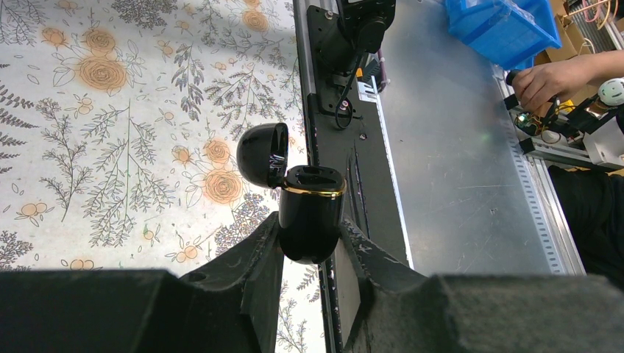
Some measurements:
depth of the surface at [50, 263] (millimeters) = 258
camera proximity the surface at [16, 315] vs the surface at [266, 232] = surface at [16, 315]
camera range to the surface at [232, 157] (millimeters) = 366
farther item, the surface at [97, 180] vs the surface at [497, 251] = surface at [497, 251]
